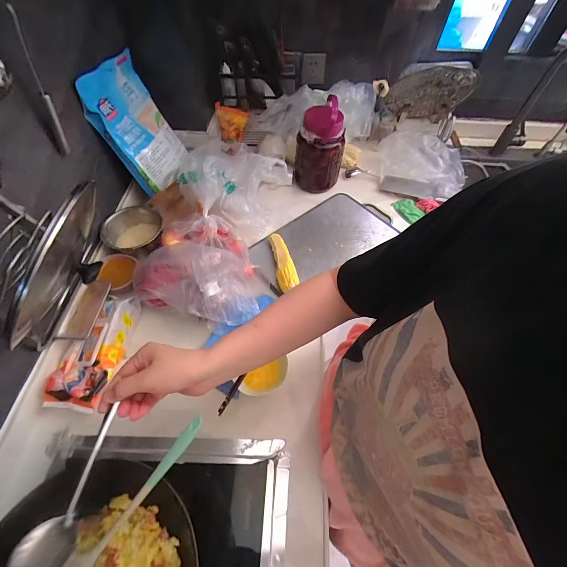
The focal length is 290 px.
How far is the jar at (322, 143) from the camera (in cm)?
88.6
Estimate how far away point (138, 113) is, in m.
0.786
